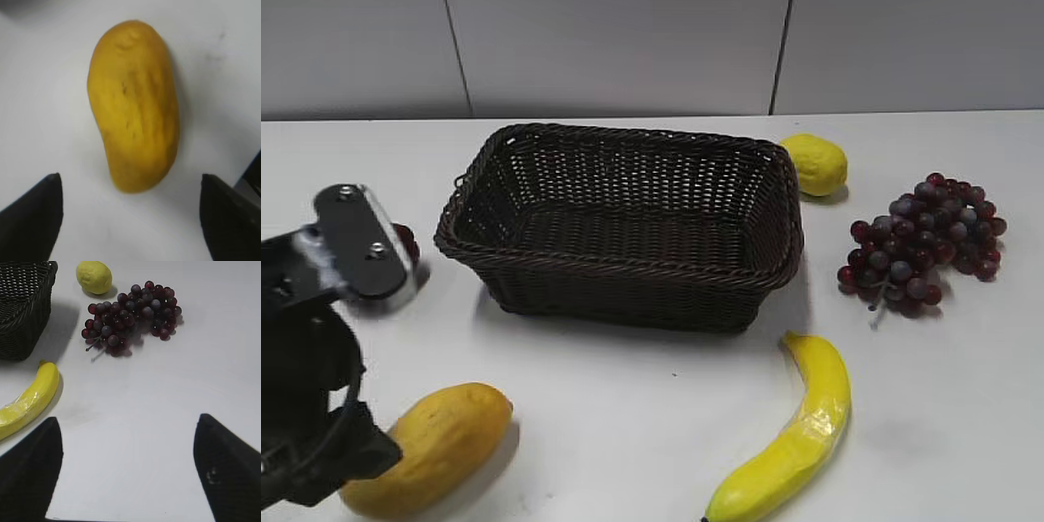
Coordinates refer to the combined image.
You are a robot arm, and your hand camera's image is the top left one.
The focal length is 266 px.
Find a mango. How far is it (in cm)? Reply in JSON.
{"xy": [135, 104], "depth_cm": 15.8}
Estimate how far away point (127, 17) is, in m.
0.21
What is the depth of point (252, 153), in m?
0.21
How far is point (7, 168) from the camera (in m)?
0.22
